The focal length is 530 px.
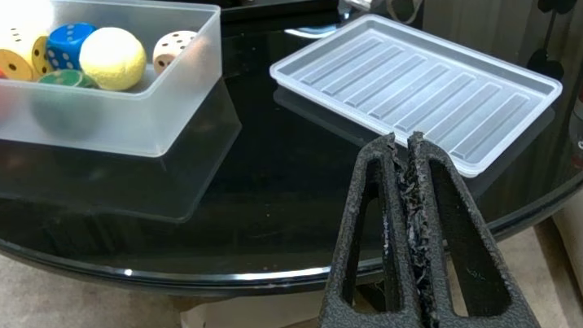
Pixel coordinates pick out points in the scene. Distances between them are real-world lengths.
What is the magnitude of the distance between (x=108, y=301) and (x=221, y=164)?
51.6 centimetres

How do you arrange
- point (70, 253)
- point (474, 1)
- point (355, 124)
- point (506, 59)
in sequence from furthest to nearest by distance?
point (474, 1)
point (506, 59)
point (355, 124)
point (70, 253)

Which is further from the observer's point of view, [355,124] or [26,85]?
[355,124]

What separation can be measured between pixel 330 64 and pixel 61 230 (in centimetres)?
31.7

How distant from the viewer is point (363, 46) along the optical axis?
0.620 m

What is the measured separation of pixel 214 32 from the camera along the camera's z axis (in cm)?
55.1

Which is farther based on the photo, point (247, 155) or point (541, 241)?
point (541, 241)

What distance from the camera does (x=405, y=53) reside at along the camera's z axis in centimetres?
60.6

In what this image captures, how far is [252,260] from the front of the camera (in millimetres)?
411

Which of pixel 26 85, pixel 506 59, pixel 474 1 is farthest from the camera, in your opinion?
pixel 474 1

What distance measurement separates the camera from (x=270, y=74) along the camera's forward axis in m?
0.604

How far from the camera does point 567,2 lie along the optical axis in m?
0.689

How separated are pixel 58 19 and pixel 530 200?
52.5 cm

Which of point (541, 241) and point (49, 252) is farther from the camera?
point (541, 241)

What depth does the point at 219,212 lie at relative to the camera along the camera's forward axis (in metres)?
0.452

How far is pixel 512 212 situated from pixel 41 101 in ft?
1.342

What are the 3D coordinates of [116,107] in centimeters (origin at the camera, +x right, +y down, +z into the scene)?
(-14.2, -4.7, 46.2)

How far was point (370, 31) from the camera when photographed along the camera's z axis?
2.107ft

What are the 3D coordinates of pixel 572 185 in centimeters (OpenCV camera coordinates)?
(24.5, 1.9, 44.1)

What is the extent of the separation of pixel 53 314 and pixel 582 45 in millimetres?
863

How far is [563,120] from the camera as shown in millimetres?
511

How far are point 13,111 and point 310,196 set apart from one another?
0.277m

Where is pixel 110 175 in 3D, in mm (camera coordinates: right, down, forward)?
(-157, 10, 494)
